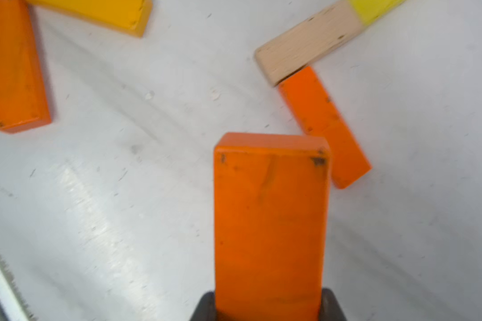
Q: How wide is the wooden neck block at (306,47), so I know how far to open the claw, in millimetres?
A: The wooden neck block at (306,47): about 30 millimetres.
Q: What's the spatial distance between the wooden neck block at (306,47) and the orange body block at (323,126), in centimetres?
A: That's roughly 5.9 centimetres.
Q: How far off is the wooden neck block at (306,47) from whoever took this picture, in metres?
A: The wooden neck block at (306,47) sits about 0.235 metres away.
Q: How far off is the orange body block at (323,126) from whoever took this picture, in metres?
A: 0.229 metres.
